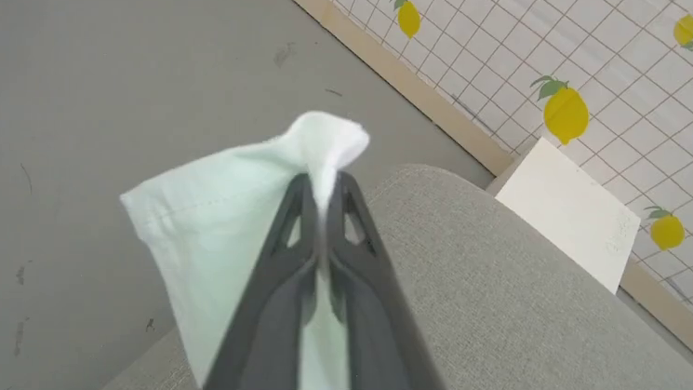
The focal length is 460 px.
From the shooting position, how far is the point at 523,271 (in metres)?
0.400

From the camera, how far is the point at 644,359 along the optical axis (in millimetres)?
390

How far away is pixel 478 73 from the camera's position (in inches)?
35.30

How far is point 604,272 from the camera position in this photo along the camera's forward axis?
74.0cm

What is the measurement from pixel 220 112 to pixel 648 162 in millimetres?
752

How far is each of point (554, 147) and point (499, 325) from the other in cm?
62.0

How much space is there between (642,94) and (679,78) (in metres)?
0.054

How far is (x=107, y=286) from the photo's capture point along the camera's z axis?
0.620 metres

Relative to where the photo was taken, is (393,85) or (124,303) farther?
(393,85)

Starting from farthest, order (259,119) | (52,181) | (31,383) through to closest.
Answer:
(259,119) → (52,181) → (31,383)

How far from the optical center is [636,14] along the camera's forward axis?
69.1 centimetres

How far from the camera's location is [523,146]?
92.3cm

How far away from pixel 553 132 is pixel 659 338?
523 mm

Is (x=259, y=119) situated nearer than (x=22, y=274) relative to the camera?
No

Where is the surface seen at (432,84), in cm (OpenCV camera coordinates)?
(17.9, -23.6, 97.3)

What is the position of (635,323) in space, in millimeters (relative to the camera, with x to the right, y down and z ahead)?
(245, 108, 416)

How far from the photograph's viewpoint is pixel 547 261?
419 mm
